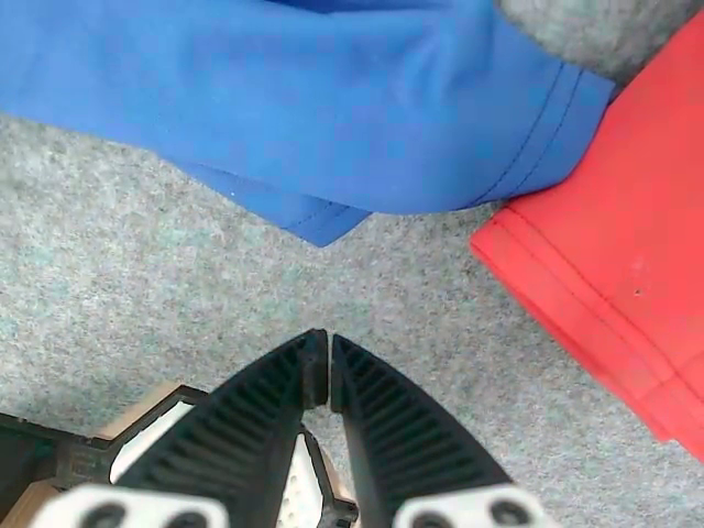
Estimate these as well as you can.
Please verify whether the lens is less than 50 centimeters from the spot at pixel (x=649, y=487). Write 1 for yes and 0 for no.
1

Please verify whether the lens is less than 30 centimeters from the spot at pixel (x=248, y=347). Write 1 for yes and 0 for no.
1

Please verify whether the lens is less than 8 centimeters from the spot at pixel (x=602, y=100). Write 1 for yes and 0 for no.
0

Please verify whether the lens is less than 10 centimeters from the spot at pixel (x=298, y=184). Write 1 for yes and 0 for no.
0

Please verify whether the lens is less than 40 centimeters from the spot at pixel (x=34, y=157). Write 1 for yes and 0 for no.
1

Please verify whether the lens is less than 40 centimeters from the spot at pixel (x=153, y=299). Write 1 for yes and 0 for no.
1

